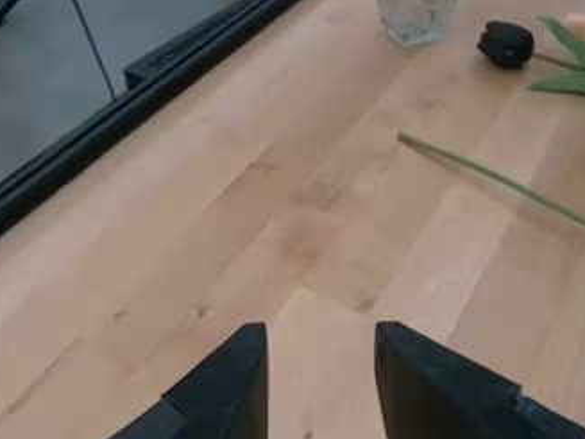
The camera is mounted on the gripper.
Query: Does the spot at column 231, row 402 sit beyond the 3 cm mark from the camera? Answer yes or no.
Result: yes
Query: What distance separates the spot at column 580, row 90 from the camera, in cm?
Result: That's 49.2 cm.
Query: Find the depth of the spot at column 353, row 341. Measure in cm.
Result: Estimated at 33.2 cm.
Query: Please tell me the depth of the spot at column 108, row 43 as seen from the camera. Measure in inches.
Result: The spot at column 108, row 43 sits about 101.1 in away.
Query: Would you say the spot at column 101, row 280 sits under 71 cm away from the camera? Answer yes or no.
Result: yes
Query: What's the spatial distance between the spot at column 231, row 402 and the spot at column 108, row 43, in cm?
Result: About 274.1 cm apart.
